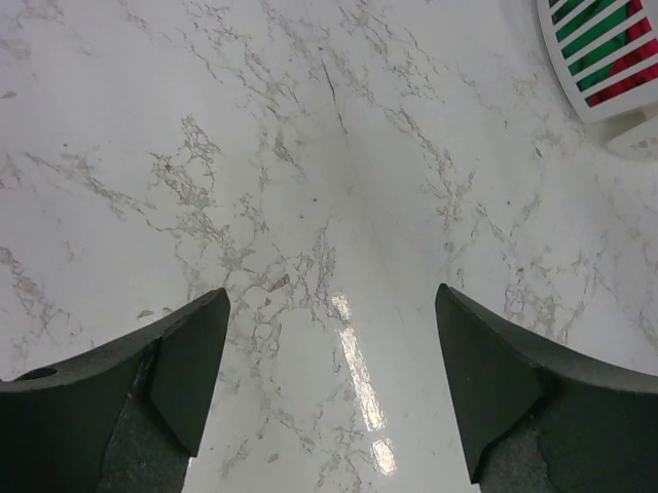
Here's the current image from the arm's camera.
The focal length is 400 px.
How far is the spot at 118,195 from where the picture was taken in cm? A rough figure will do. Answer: 37
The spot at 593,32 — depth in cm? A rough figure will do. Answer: 44
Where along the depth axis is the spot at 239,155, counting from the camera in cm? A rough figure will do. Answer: 40
